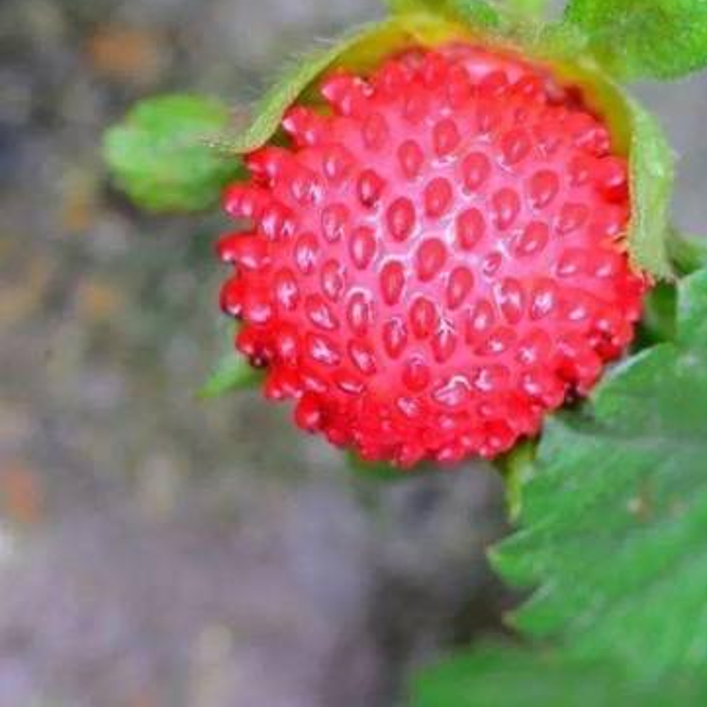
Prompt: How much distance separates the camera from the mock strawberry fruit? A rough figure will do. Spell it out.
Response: Nine centimetres

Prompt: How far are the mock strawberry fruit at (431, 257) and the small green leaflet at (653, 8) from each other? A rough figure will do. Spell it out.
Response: One centimetre

